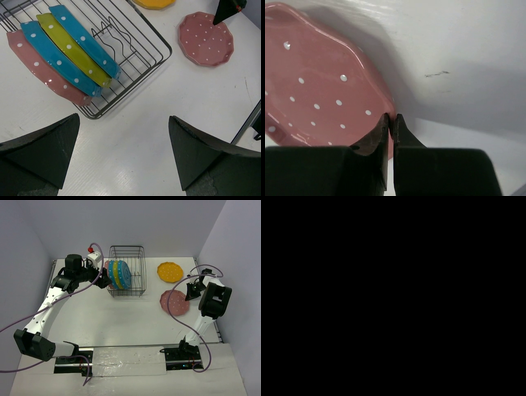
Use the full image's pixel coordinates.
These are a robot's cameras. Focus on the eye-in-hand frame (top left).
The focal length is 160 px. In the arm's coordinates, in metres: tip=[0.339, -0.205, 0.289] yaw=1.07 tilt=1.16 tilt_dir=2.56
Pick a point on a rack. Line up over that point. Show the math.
Rack: pixel (134, 36)
Where the gripper would land: (111, 133)
Offset right in the image ≈ 0.061 m
Offset up in the image ≈ 0.292 m
Image right, in the arm's axes = (cos(yaw), sin(yaw)) = (cos(1.07), sin(1.07)) = (0.480, 0.877)
Image up, in the arm's axes = (-sin(yaw), cos(yaw)) = (-0.877, 0.480)
Move = offset right × image right + offset up × image up = 0.061 × (0.480, 0.877) + 0.292 × (-0.877, 0.480) = (-0.227, 0.194) m
Target = tip + move = (0.339, -0.205) + (-0.227, 0.194) = (0.112, -0.011) m
Distance to move = √((-0.227)² + 0.194²) = 0.299 m
Lined up before the move (within 0.02 m)? 0.299 ≥ 0.02, so no
